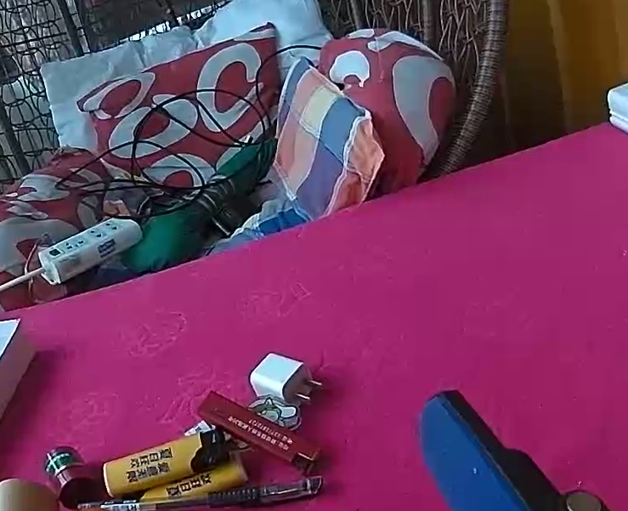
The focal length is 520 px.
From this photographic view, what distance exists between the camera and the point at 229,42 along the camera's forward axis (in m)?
0.892

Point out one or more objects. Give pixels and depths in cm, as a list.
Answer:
- white charger plug (279,375): 32.7 cm
- flat red case (256,428): 29.7 cm
- black pen (211,500): 27.1 cm

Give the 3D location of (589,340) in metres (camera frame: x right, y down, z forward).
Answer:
(0.180, 0.054, 0.302)

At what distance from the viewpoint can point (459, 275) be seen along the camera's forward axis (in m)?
0.397

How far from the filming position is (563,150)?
49.8cm

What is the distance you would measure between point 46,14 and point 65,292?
2.264 feet

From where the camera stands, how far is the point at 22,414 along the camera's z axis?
386 millimetres

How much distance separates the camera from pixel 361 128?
501mm

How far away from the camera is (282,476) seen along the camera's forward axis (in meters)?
0.291

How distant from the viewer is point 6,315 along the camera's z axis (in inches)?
21.23

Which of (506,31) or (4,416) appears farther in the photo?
(506,31)

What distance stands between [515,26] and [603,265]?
484mm

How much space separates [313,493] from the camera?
0.269 metres

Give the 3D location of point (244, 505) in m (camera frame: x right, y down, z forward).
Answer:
(-0.034, 0.142, 0.271)

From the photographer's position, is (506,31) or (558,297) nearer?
(558,297)

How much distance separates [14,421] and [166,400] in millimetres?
149

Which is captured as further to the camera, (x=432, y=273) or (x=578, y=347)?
(x=432, y=273)

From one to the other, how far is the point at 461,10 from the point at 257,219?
37.2 cm
